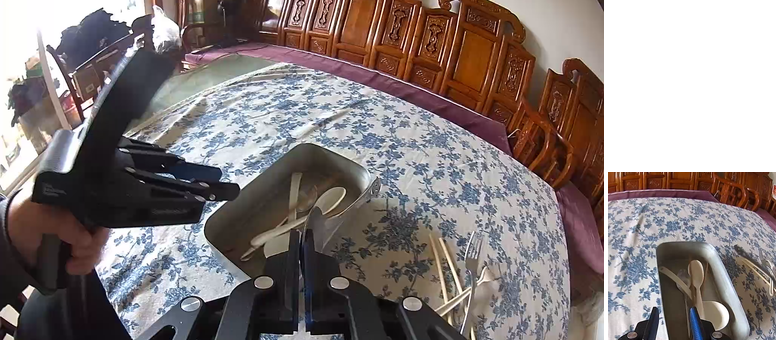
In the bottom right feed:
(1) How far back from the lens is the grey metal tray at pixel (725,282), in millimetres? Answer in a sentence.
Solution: In camera coordinates, the grey metal tray at pixel (725,282) has a depth of 228 mm.
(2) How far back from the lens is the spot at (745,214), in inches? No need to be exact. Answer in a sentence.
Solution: The estimated depth of the spot at (745,214) from the camera is 26 in.
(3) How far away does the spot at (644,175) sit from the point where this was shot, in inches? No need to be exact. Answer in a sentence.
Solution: The spot at (644,175) lies at roughly 39 in from the camera.
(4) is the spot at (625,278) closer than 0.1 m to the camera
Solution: no
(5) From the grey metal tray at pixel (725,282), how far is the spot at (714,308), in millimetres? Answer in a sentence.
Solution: A string stretched from the grey metal tray at pixel (725,282) to the spot at (714,308) would measure 51 mm.
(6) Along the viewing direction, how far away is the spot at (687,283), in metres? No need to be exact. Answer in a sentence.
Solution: From the lens, the spot at (687,283) is about 0.24 m away.
